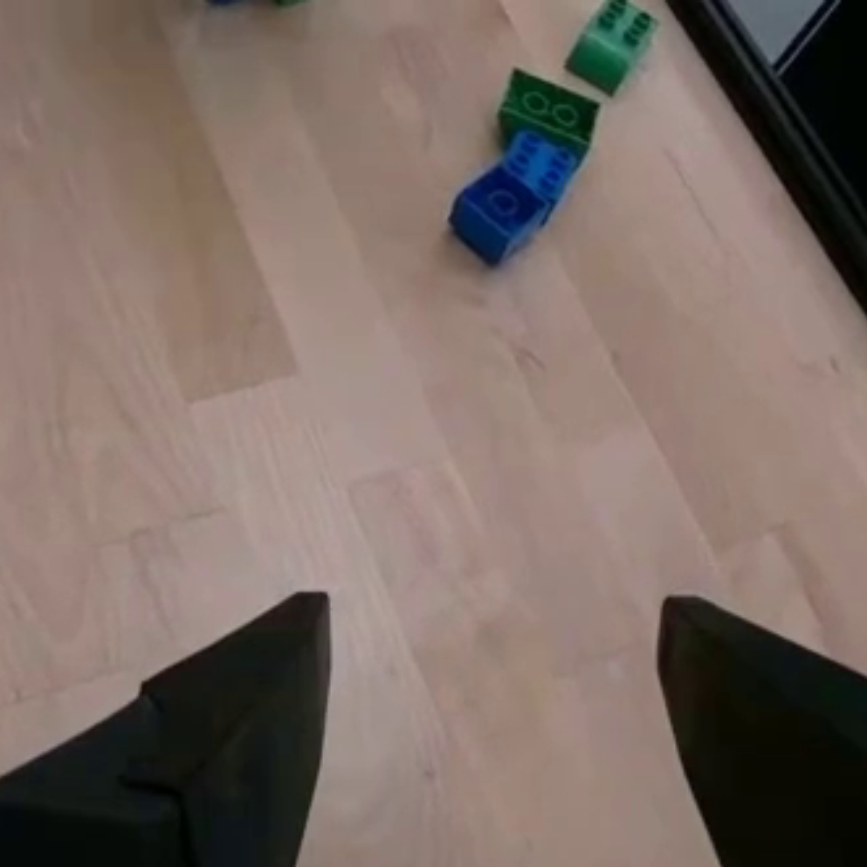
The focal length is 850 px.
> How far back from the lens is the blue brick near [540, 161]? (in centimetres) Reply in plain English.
Roughly 40.3 centimeters from the viewpoint.
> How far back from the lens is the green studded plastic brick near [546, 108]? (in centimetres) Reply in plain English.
Roughly 41.7 centimeters from the viewpoint.
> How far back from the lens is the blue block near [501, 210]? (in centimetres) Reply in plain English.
Roughly 38.4 centimeters from the viewpoint.
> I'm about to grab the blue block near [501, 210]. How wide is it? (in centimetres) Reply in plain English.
roughly 4.1 centimeters
